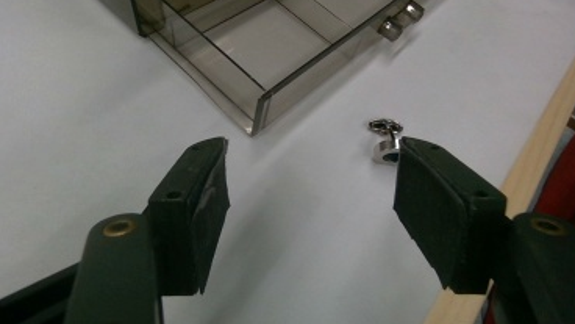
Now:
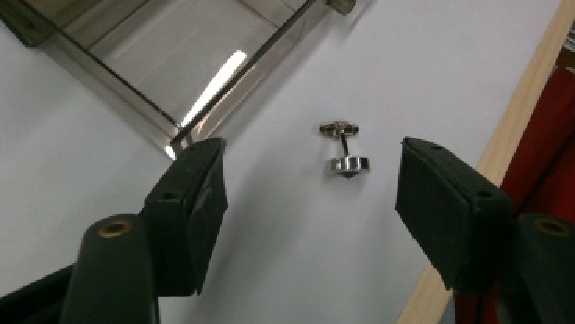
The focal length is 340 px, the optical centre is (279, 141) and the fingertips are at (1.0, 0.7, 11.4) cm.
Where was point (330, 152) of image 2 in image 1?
[377, 143]
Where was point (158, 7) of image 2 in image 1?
[242, 21]
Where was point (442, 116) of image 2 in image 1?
[474, 131]
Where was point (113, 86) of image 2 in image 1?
[205, 70]
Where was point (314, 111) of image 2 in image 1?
[364, 112]
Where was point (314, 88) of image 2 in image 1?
[364, 94]
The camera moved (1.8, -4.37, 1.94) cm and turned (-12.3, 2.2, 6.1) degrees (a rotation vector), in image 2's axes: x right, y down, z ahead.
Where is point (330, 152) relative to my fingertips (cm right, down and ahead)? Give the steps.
Same point in image 1: (377, 143)
Lens distortion: small
With the camera's turn undone = (377, 143) rotated by (12.3, -2.2, -6.1) degrees = (361, 59)
Parallax in y = 59 - 152 = -93 px
Pixels from centre = 59 - 141 = -82 px
Depth = (focal length * move down - pixels from centre * move ahead) / parallax = (340 * (-4.37) - (-82) * 1.94) / (-93) = (-1485.8 - (-159.08)) / (-93) = -1326.72 / (-93) = 14.3 cm
Right of the camera = (x - centre x) * depth / focal length = (330 - 279) * 14.3 / 340 = 2.1 cm
Down from the camera = (y - centre y) * depth / focal length = (152 - 141) * 14.3 / 340 = 0.5 cm
From the fingertips = (right, down, depth) - fingertips = (2.1, 0.5, 14.3) - (1.0, 0.7, 11.4) = (1.1, -0.2, 2.9) cm
Between the fingers? no
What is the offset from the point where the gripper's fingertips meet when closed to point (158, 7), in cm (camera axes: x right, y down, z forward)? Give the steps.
Same point in image 1: (242, 21)
Lens distortion: small
With the camera's turn undone = (242, 21) rotated by (12.3, -2.2, -6.1) degrees = (206, -64)
Parallax in y = -64 - 7 = -71 px
Pixels from centre = -64 - 141 = -205 px
Depth = (focal length * move down - pixels from centre * move ahead) / parallax = (340 * (-4.37) - (-205) * 1.94) / (-71) = (-1485.8 - (-397.7)) / (-71) = -1088.1 / (-71) = 15.3 cm
Right of the camera = (x - centre x) * depth / focal length = (158 - 279) * 15.3 / 340 = -5.4 cm
Down from the camera = (y - centre y) * depth / focal length = (7 - 141) * 15.3 / 340 = -6.0 cm
From the fingertips = (right, down, depth) - fingertips = (-5.4, -6.0, 15.3) - (1.0, 0.7, 11.4) = (-6.4, -6.7, 3.9) cm
Between the fingers? no
